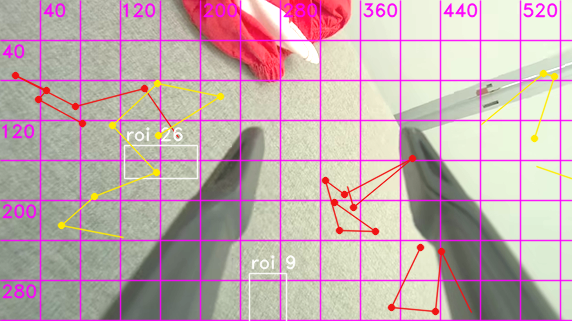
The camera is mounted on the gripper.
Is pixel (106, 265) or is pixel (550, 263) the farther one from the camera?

Pixel (550, 263) is further away.

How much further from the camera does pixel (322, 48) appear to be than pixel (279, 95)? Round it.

The gap is 3 inches.

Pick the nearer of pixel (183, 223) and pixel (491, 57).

Pixel (183, 223), it seems.

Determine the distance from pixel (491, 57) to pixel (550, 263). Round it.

I'd say 28 inches.

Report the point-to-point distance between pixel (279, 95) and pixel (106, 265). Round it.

Estimated: 6 inches.

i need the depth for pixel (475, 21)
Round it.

That's 25 inches.

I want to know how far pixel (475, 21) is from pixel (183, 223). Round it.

Looks like 30 inches.

